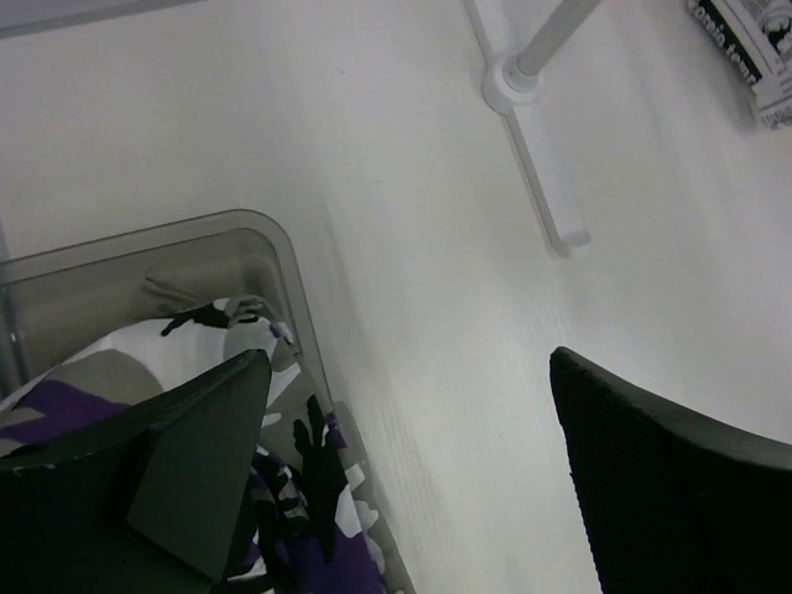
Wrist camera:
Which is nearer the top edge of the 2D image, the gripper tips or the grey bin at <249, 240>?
The grey bin at <249, 240> is nearer the top of the 2D image than the gripper tips.
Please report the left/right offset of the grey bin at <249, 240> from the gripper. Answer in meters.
0.124 metres to the left or so.
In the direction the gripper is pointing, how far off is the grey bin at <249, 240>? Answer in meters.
0.198 metres from the fingertips.
